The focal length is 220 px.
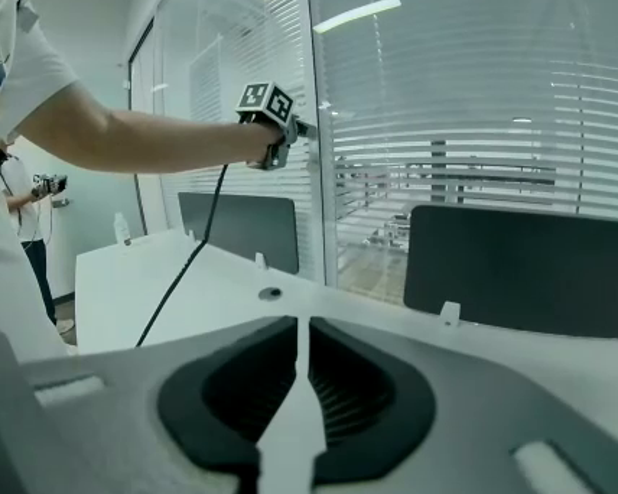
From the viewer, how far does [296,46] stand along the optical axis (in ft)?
1.427

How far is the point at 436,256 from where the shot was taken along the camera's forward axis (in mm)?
402

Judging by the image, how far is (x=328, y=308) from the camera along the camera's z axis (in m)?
0.536

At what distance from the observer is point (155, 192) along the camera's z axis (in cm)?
139.8

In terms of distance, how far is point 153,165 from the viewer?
0.803 ft

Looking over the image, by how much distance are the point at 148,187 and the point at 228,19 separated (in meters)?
1.522

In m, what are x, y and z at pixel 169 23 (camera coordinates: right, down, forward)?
(-0.848, -1.295, 0.741)

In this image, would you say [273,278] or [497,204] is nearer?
[497,204]

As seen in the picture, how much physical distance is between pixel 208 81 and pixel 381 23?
708 millimetres

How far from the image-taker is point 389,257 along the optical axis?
500 mm

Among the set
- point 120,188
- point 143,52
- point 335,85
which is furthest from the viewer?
point 120,188

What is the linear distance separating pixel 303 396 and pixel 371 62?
66.2cm

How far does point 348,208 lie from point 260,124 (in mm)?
287

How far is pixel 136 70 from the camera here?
1258 mm

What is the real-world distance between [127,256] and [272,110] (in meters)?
1.009

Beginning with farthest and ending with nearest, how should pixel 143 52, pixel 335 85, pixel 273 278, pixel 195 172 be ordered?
pixel 143 52 → pixel 195 172 → pixel 273 278 → pixel 335 85

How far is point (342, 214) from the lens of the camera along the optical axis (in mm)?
538

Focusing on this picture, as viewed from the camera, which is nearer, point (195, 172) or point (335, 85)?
point (335, 85)

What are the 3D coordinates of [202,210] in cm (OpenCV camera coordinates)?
(-47.5, -15.4, 90.3)

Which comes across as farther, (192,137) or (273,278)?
(273,278)

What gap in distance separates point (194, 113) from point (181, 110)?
0.160m

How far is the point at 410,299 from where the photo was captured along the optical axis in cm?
46.4

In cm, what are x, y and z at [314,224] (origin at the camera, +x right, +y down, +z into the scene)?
(1.4, -6.0, 58.5)
